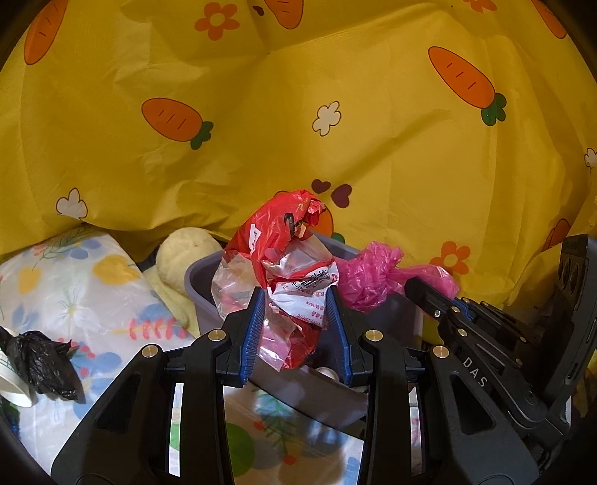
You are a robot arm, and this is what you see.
Q1. How far are the cream plush toy at (183, 254) and the spot at (293, 181) from each other?
[1] 15 centimetres
[2] 6 centimetres
[3] 25 centimetres
[4] 9 centimetres
A1. 3

Q2. Estimate how far from the lens the cream plush toy at (183, 254) is.
[1] 35 centimetres
[2] 11 centimetres
[3] 62 centimetres
[4] 19 centimetres
A2. 1

Q3. Is the spot at (394, 279) more remote from the camera than the spot at (152, 91)?
[1] No
[2] Yes
A3. 1

Q4. How much further from the camera does the spot at (154, 115) appear to be than the spot at (327, 407)?
[1] 35 centimetres
[2] 8 centimetres
[3] 74 centimetres
[4] 17 centimetres
A4. 4

Q5. distance from camera to the spot at (206, 253)?
[1] 55 centimetres
[2] 37 centimetres
A5. 2

Q6. How far from the spot at (327, 407) is the spot at (206, 253)?
[1] 17 centimetres
[2] 31 centimetres
[3] 55 centimetres
A6. 2

